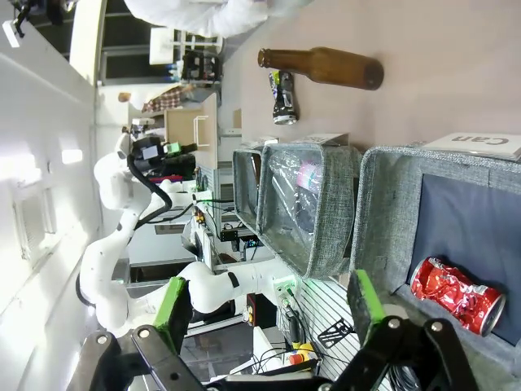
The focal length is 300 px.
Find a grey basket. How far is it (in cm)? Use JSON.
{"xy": [321, 262], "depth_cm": 44.7}
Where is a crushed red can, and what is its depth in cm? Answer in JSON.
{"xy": [475, 305], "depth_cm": 23.8}
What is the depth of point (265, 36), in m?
0.80
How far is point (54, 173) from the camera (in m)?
2.91
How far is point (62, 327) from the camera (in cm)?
250.6
